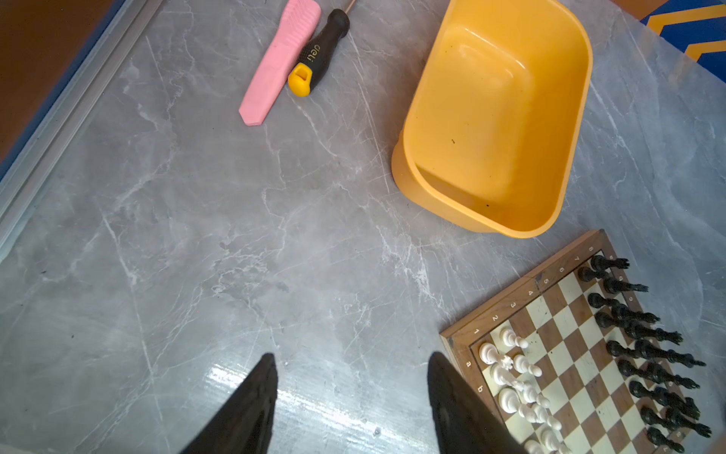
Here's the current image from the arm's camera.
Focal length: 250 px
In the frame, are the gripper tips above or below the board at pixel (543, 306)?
below
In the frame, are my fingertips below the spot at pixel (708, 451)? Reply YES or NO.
NO
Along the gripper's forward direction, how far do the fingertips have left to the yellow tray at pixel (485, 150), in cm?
24.0
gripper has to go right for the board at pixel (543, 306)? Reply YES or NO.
YES
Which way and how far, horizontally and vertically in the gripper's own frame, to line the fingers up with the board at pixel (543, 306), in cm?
20.8 right; 11.2 down
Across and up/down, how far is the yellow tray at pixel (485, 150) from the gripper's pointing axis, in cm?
15.8 right; 2.5 up
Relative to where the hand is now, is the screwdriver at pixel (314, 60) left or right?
left
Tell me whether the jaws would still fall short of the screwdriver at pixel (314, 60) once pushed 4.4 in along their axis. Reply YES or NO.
YES
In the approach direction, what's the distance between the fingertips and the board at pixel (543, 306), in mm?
144
